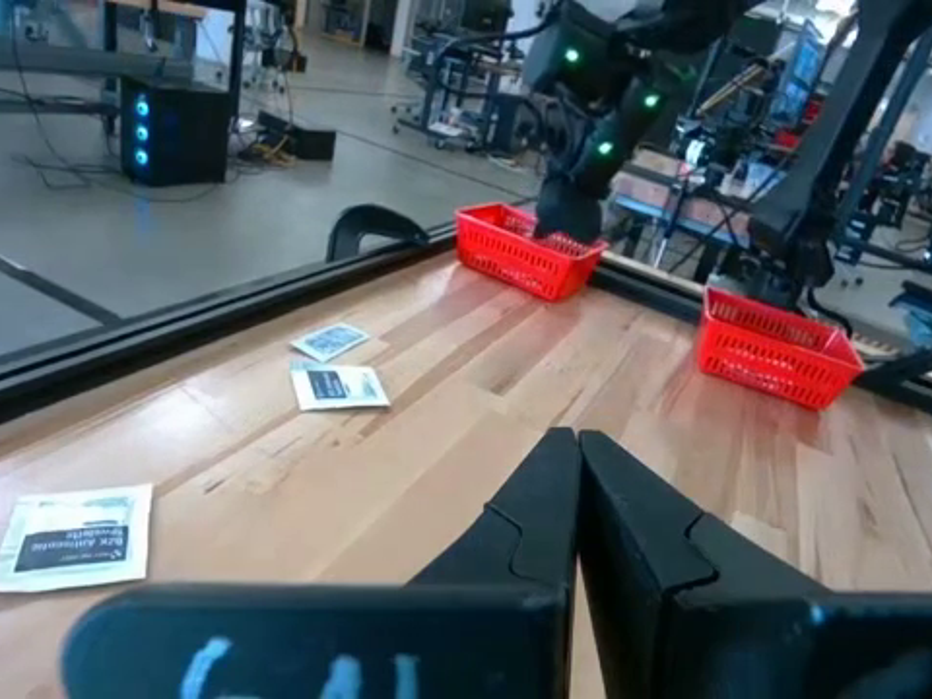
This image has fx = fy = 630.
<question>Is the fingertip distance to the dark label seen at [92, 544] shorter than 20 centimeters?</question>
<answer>no</answer>
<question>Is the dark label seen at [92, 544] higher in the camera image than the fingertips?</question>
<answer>no</answer>
